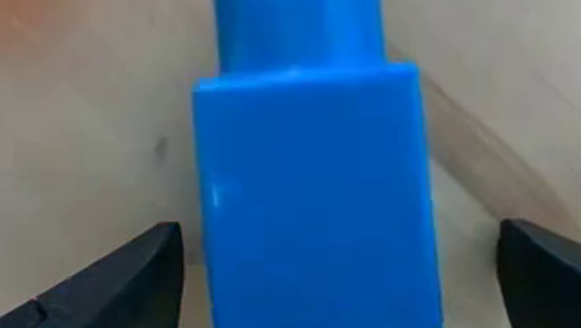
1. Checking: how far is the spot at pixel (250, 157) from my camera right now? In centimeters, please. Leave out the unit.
8.1
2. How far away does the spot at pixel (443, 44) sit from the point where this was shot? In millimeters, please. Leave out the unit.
110
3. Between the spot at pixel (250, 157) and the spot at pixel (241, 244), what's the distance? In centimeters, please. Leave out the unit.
1.2
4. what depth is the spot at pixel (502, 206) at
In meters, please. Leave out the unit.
0.110
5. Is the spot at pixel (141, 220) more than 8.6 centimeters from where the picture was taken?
Yes.
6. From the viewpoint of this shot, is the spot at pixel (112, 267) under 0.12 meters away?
Yes.
